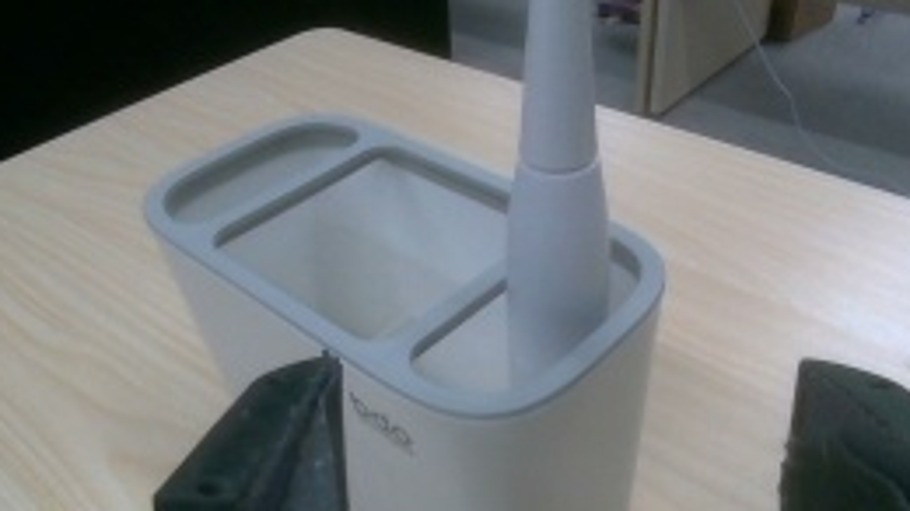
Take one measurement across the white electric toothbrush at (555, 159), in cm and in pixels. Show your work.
Physical span: about 1.5 cm
Edge pixels: (519, 159), (596, 159)
Span in the image = 596 - 519 = 77 px
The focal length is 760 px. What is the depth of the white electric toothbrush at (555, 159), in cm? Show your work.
Distance from the camera = focal length * physical span / span in the image = 760 * 1.5 / 77 = 14.8 cm
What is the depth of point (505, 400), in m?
0.159
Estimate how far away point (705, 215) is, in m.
0.409
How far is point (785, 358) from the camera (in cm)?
32.8
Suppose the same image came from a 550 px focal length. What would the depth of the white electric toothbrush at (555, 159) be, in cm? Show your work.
Distance from the camera = focal length * physical span / span in the image = 550 * 1.5 / 77 = 10.7 cm
